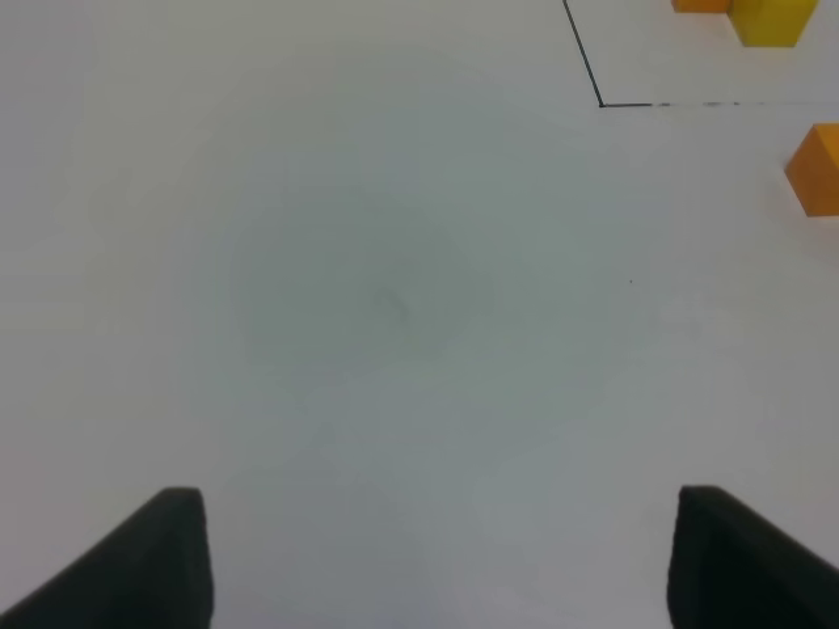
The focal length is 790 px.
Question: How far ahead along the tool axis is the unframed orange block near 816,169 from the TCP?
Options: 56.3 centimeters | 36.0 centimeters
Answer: 36.0 centimeters

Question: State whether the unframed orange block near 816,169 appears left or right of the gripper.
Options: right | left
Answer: right

